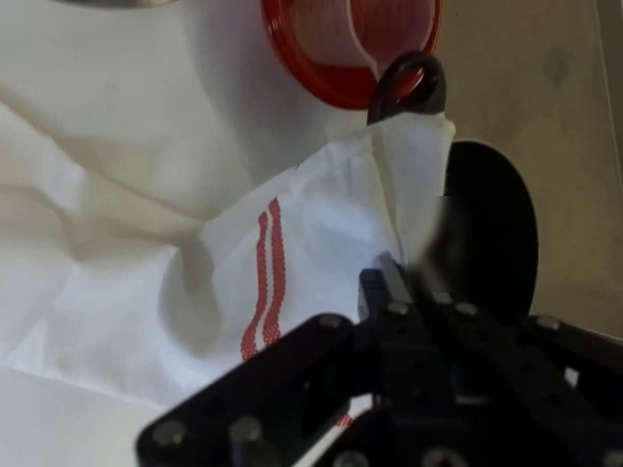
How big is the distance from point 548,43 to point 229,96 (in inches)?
73.14

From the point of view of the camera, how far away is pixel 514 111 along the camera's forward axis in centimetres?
176.3

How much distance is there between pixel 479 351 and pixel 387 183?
0.274 feet

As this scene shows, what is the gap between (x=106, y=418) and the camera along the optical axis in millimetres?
367

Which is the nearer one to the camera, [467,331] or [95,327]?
[467,331]

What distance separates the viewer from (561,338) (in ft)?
0.379

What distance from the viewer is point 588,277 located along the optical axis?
2.233m

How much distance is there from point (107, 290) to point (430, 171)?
23.4 centimetres

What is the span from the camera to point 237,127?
39.7 cm

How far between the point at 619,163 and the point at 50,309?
8.413 ft

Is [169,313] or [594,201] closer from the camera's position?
[169,313]

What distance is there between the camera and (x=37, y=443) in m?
0.341

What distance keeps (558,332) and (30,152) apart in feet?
1.065

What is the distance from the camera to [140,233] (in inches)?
14.25

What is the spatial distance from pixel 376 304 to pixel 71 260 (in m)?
0.256

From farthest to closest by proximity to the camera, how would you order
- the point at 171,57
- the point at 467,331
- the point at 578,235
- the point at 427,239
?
the point at 578,235 > the point at 171,57 > the point at 427,239 > the point at 467,331

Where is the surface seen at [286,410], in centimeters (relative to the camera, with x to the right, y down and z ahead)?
(-0.5, 3.7, 9.9)

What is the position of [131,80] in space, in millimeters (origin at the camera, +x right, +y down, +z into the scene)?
(-130, -111, 344)

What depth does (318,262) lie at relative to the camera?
18.4 centimetres

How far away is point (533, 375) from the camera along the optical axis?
95 millimetres

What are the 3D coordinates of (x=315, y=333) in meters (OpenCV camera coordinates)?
(0.001, 0.024, 0.115)

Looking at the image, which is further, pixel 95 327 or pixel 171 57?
pixel 171 57

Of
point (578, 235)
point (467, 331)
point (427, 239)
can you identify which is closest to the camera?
point (467, 331)
